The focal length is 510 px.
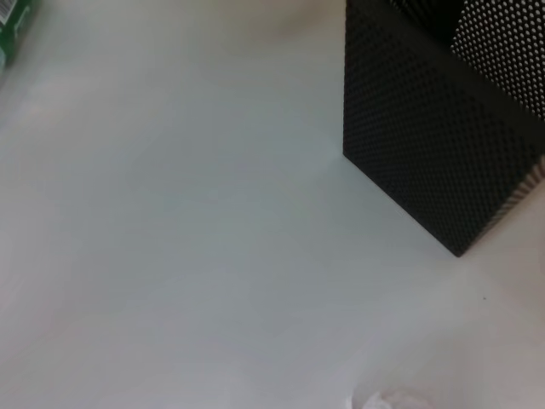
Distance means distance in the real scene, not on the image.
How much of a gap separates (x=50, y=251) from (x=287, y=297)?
11.3 cm

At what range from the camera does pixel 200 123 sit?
0.259 metres

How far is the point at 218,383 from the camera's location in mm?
213

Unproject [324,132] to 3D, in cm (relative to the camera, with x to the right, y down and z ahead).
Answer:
(2.3, -3.6, 24.9)

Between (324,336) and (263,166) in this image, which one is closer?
(324,336)

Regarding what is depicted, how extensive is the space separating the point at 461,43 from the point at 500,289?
0.107 metres

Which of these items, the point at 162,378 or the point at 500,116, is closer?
the point at 500,116

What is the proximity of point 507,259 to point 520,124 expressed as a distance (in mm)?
106

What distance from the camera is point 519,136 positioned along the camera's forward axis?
0.132 metres

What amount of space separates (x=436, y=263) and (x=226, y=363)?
0.323 feet

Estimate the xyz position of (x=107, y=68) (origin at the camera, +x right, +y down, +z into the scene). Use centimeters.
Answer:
(-9.1, -7.3, 27.7)

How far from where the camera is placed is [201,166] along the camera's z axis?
250 millimetres

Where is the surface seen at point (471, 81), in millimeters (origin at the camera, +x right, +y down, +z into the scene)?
(49, -32, 132)

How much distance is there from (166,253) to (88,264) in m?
0.036

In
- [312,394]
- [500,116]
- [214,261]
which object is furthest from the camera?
[214,261]

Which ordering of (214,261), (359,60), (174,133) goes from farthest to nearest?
(174,133), (214,261), (359,60)

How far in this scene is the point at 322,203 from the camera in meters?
0.237

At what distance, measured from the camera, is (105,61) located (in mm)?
279

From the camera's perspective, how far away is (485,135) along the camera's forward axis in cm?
14.3

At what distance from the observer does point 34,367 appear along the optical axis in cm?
22.4

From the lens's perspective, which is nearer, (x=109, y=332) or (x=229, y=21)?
(x=109, y=332)

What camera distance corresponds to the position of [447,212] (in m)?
0.197
